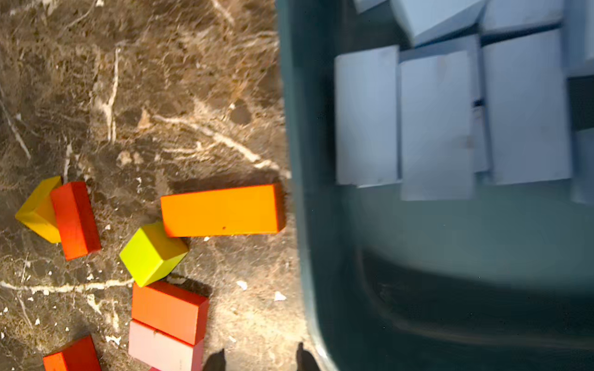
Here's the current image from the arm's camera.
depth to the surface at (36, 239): 278 millimetres
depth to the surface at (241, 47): 208 millimetres
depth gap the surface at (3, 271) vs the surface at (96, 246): 46 millimetres
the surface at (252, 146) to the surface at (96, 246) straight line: 166 millimetres
